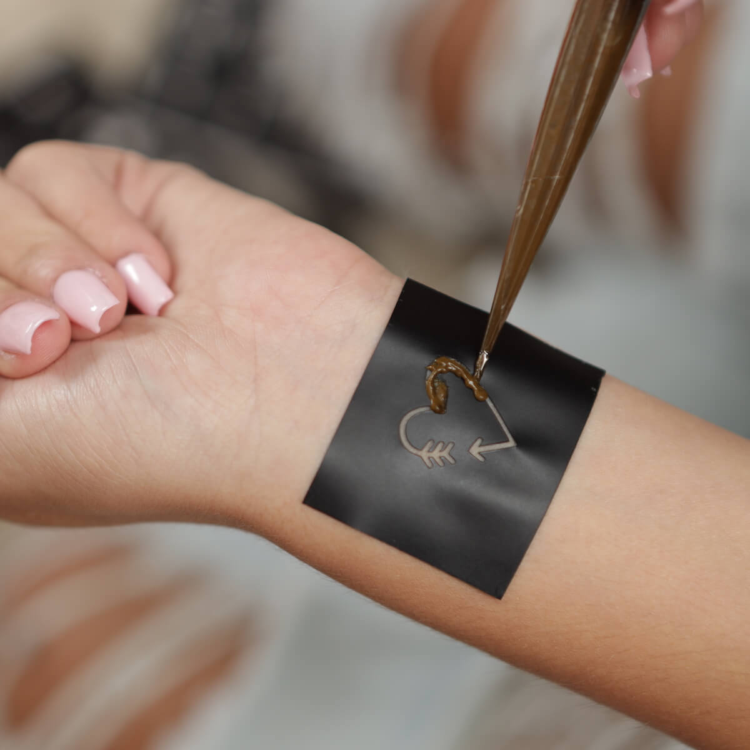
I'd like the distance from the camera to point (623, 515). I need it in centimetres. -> Roughly 21.3cm.
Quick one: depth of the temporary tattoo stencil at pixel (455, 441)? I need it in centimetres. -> Roughly 21.3cm.
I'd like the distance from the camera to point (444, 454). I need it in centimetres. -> Roughly 21.3cm.
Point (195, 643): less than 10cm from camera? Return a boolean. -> False
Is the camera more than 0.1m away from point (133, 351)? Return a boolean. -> True
